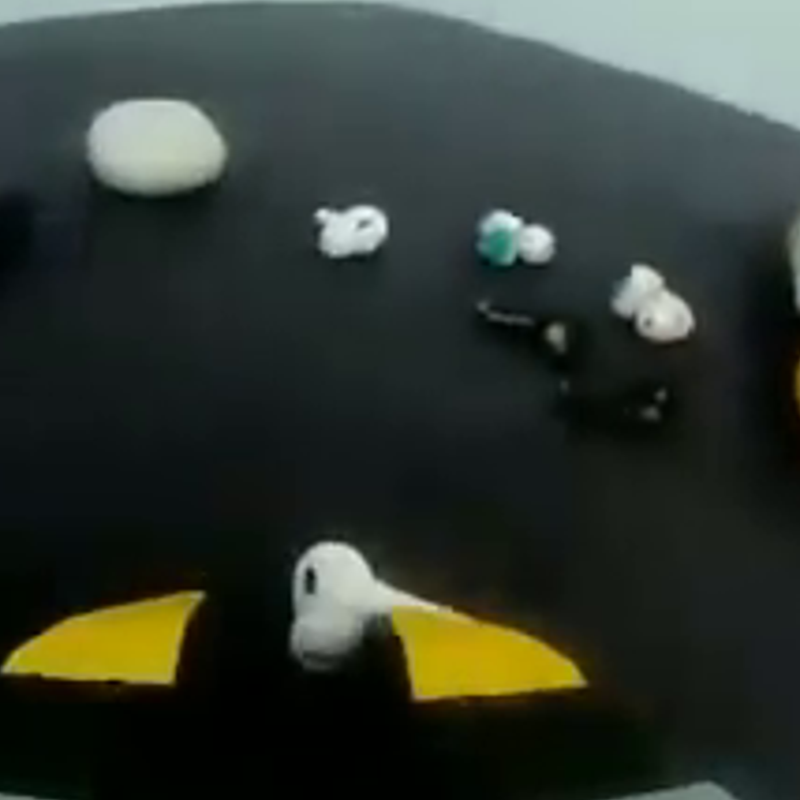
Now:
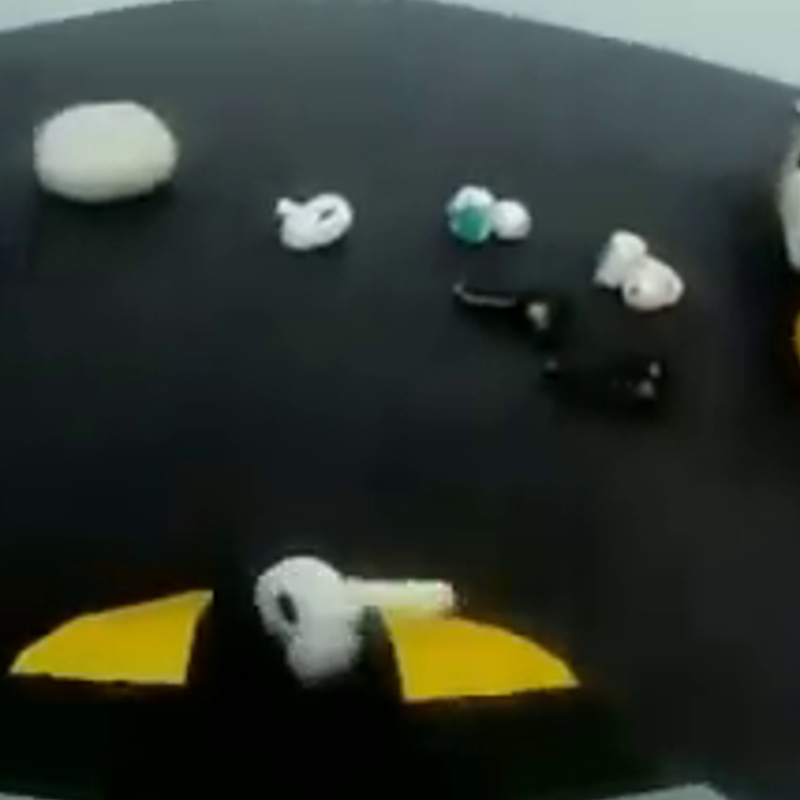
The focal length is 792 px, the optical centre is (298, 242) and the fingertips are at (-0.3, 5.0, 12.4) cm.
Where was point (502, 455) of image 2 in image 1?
[518, 468]
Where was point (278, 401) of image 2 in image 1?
[312, 399]
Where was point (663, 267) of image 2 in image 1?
[677, 301]
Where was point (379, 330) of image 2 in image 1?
[406, 341]
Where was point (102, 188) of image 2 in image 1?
[153, 183]
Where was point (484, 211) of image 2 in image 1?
[512, 234]
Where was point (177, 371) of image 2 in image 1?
[219, 363]
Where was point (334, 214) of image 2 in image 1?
[371, 225]
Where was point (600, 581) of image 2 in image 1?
[606, 590]
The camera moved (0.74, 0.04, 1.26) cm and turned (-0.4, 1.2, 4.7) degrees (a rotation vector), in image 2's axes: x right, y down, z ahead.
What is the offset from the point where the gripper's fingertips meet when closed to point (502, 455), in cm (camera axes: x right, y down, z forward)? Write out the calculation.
Same point in image 1: (518, 468)
Lens distortion: too large to triangulate
Estimated depth ≈ 16.4 cm
Right of the camera ≈ 4.4 cm
Down from the camera ≈ 4.6 cm
From the fingertips = (right, down, depth) - fingertips = (4.4, 4.6, 16.4) - (-0.3, 5.0, 12.4) = (4.7, -0.4, 4.0) cm
Would the fingertips close on that exact spot? no
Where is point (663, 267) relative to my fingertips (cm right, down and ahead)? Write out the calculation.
Same point in image 1: (677, 301)
Lens distortion: too large to triangulate
Estimated depth ≈ 23.6 cm
Right of the camera ≈ 11.8 cm
Down from the camera ≈ 0.8 cm
From the fingertips = (right, down, depth) - fingertips = (11.8, 0.8, 23.6) - (-0.3, 5.0, 12.4) = (12.1, -4.2, 11.2) cm
Would the fingertips close on that exact spot? no
